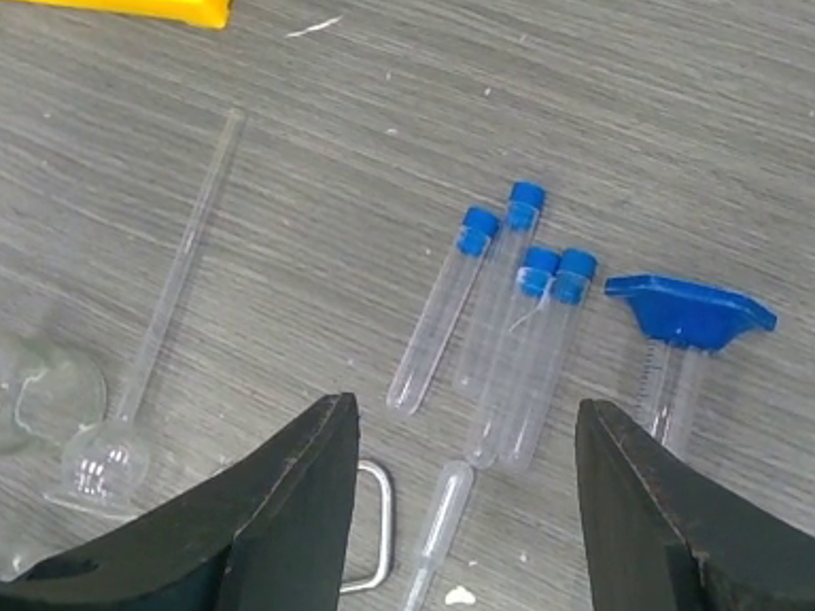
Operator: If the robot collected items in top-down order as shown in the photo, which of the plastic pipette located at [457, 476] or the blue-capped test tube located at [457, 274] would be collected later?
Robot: the plastic pipette
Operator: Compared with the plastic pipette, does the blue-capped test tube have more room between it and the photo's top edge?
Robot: no
